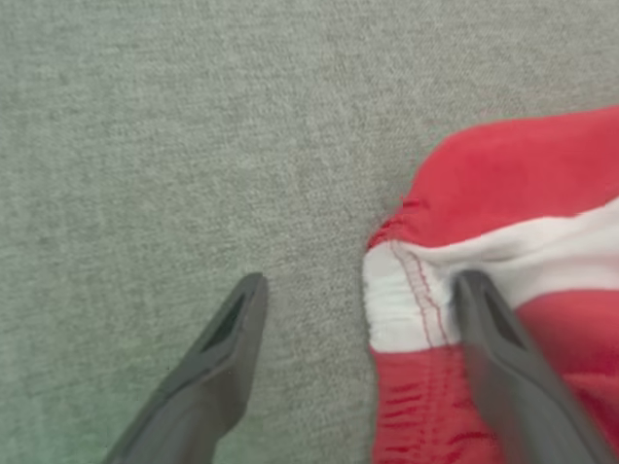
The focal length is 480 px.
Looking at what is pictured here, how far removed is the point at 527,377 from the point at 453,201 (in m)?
0.045

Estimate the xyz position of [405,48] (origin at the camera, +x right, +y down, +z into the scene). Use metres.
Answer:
(0.027, -0.052, 0.135)

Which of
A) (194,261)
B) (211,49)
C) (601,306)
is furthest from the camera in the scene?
(211,49)

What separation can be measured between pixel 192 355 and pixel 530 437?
0.188ft

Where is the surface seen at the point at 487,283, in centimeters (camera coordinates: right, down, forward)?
(3.7, 1.1, 9.4)

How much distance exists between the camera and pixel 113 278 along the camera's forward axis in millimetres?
103

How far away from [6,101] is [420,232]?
0.098 metres

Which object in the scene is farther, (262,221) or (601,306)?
(262,221)

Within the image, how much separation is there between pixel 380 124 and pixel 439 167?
0.026m

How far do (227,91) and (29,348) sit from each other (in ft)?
0.238

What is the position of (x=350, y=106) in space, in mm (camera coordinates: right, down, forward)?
(11, -32, 125)

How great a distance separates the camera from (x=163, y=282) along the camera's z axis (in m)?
0.104

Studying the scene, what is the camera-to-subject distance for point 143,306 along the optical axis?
10.1 centimetres

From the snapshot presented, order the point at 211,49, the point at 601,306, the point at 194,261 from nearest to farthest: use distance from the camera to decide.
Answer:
the point at 601,306 < the point at 194,261 < the point at 211,49

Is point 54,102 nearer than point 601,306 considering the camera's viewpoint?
No

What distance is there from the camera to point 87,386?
0.311ft

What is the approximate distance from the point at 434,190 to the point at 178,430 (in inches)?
2.80

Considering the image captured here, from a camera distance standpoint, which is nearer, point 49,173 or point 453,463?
point 453,463

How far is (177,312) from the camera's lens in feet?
0.334

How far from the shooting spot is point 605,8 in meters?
0.155

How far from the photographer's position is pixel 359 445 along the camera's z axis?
0.320 feet

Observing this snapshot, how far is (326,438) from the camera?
9.7 cm

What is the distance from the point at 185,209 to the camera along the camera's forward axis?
0.110 meters
